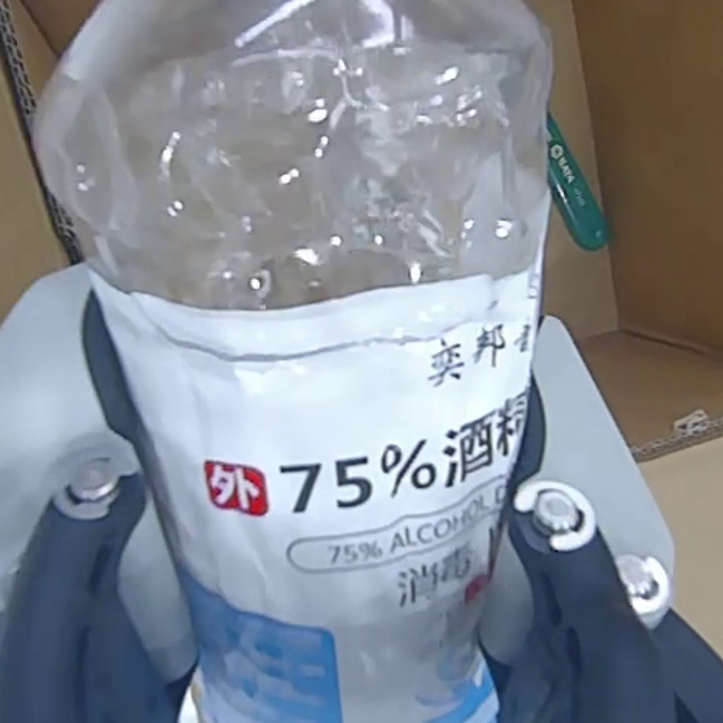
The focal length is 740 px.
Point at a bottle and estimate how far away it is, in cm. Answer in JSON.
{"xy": [292, 132], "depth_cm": 7.6}
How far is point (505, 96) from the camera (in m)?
0.082
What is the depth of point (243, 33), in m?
0.075
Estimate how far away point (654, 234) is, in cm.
38.3
